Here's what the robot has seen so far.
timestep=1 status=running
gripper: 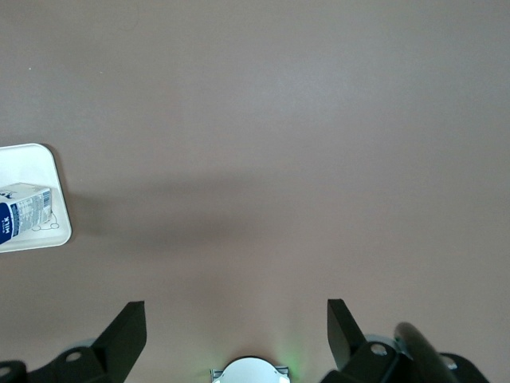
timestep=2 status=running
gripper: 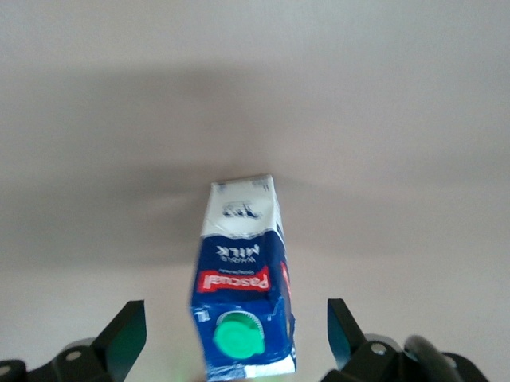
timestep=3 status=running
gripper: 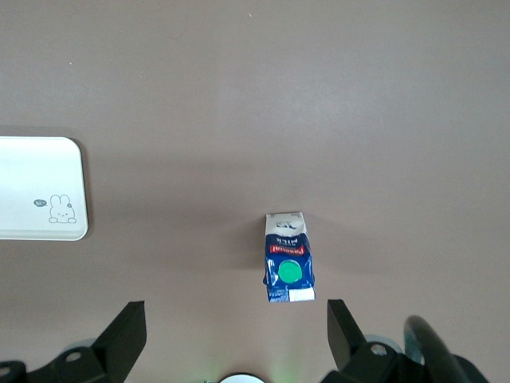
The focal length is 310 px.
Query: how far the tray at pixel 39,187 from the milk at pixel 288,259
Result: 21.2 inches
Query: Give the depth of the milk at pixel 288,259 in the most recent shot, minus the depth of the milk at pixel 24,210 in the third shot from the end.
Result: -4.0 inches
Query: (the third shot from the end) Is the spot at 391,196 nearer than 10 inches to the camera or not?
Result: nope
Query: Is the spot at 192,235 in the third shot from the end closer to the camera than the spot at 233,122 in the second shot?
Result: nope
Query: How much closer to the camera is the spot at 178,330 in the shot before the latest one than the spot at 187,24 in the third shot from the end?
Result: 3.3 inches
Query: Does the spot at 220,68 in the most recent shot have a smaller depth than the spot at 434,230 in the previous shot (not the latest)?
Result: nope
